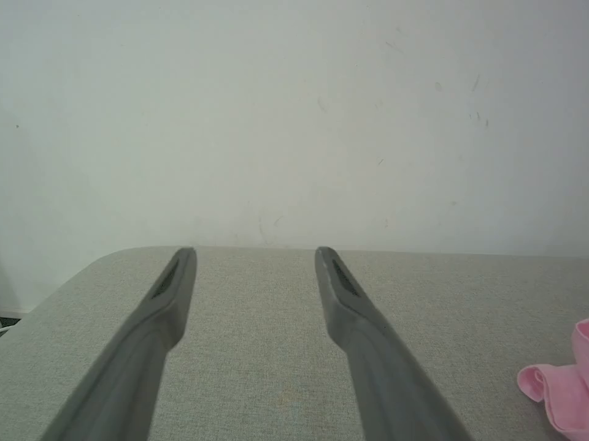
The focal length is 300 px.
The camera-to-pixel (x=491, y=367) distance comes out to 0.278 metres.
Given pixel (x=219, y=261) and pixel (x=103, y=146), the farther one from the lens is pixel (x=103, y=146).
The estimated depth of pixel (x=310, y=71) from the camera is 0.507 metres.
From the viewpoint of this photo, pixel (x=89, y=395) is 0.053 metres away.
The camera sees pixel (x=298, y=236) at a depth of 0.651 metres.
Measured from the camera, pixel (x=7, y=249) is 0.682 metres away.
